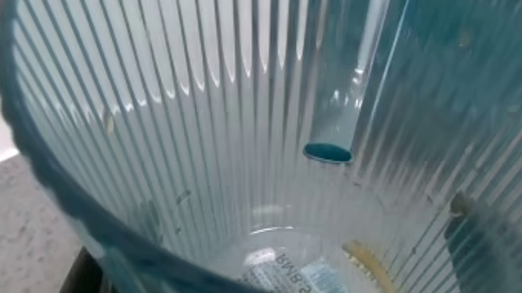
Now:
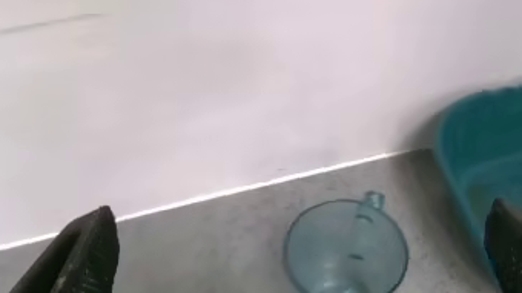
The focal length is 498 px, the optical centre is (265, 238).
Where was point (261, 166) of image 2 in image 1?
hidden
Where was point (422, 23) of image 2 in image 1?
out of view
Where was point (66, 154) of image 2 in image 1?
out of view
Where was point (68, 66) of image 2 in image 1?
out of view
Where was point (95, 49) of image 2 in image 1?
out of view
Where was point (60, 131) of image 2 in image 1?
out of view
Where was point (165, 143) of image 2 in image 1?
out of view
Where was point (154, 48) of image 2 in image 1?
out of view
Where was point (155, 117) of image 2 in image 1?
out of view
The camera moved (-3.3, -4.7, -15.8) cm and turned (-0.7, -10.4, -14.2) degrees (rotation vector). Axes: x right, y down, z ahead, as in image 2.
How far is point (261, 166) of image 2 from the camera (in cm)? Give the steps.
In image 1: hidden, so can't triangulate
Depth ≈ 47.7 cm
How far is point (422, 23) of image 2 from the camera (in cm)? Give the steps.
In image 1: out of view, so can't triangulate
Depth ≈ 38.3 cm
